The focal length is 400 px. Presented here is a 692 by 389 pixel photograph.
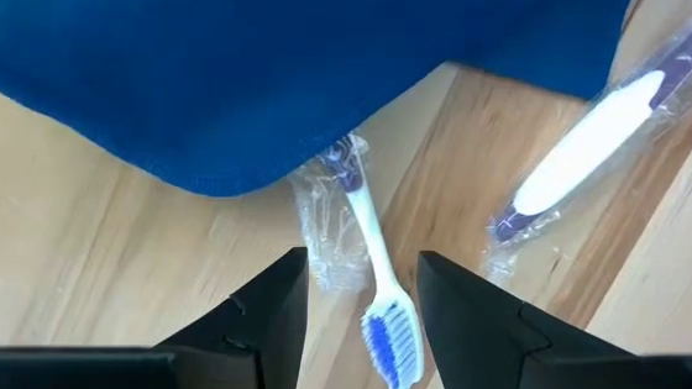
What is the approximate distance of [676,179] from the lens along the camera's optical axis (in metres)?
0.146

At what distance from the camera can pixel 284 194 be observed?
12.4 cm

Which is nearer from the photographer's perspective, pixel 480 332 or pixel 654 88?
pixel 480 332

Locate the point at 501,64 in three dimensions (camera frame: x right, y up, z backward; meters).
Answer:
(0.048, 0.040, -0.126)

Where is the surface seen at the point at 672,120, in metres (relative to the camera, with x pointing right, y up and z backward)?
(0.113, 0.026, -0.142)

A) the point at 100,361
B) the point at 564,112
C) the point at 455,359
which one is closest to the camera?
the point at 100,361

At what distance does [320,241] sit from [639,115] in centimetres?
10.8

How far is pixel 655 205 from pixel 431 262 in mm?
103

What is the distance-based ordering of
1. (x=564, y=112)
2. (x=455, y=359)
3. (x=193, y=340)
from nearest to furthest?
(x=193, y=340), (x=455, y=359), (x=564, y=112)

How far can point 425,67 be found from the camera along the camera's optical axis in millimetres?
116

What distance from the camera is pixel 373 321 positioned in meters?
0.126

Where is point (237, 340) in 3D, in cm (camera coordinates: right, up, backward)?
(-1.7, -2.2, -6.0)

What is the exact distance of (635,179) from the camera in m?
0.143

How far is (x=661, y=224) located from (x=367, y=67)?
124 millimetres

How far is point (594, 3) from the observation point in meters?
0.125

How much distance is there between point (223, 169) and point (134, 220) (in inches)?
1.53

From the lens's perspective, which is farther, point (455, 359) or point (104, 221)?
point (104, 221)

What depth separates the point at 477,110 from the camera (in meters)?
0.132

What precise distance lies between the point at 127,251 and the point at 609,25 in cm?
16.7

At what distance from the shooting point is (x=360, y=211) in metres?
0.124

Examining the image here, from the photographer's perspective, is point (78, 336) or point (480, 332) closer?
point (480, 332)

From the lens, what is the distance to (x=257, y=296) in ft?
0.246
